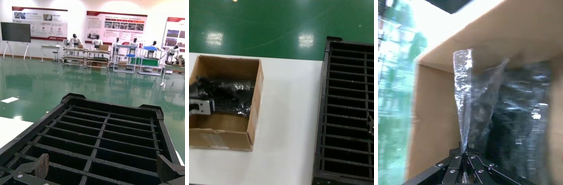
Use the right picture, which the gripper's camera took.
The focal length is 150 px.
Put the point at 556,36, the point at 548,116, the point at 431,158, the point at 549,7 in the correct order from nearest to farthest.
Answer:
the point at 549,7 → the point at 556,36 → the point at 548,116 → the point at 431,158

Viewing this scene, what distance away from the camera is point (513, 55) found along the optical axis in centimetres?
24.3

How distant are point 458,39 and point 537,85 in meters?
0.152

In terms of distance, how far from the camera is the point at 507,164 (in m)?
0.268

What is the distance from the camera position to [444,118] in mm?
301

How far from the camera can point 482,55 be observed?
0.811 feet

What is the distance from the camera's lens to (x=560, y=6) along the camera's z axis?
0.142m

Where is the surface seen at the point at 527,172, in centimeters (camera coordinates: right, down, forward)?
(8.8, 12.4, 24.2)

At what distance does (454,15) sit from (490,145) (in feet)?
1.416

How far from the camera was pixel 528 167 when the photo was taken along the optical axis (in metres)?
0.243

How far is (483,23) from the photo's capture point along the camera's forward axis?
0.547 feet

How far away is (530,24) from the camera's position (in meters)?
0.166

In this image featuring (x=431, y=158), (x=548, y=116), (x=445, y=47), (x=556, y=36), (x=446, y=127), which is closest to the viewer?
(x=556, y=36)

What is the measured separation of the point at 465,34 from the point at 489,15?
0.043 meters

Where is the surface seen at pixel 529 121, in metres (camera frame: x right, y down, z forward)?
(0.096, 0.047, 0.257)

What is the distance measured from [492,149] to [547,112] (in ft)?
0.401

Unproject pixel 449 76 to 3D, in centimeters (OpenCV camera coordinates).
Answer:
(-4.5, -3.5, 32.4)

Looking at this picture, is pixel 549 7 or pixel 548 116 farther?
pixel 548 116

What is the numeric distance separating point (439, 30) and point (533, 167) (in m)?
0.548

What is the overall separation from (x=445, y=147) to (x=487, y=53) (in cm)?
19.3

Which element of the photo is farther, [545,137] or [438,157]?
[438,157]

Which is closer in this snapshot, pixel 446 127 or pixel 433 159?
pixel 433 159

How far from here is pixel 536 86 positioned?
25.9 centimetres
